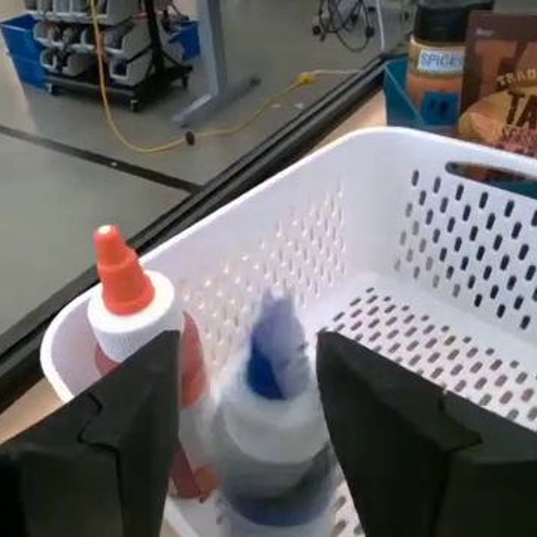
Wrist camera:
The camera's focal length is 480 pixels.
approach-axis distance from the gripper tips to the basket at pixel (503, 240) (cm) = 11.3
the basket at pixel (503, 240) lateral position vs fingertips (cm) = right by 12.3
